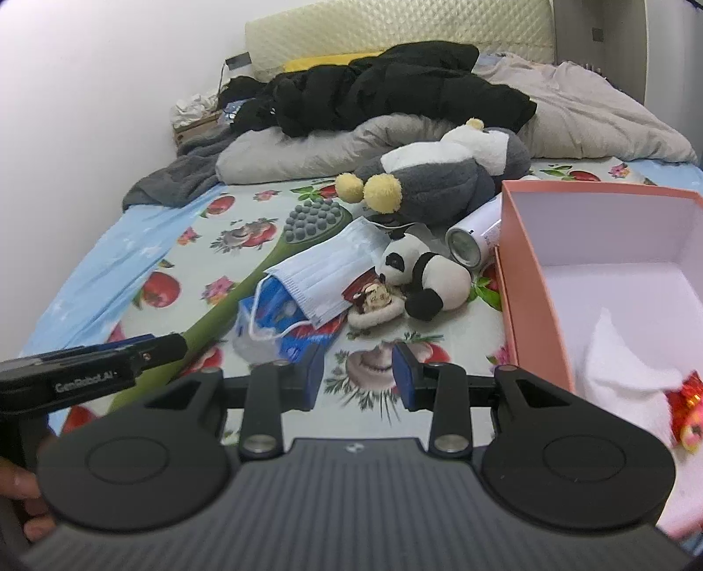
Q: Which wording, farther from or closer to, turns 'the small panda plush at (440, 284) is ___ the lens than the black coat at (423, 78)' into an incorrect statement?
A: Farther from.
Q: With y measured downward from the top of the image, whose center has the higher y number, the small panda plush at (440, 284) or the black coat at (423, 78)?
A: The small panda plush.
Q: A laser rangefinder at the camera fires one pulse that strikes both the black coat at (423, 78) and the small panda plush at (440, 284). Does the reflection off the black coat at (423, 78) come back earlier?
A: No.
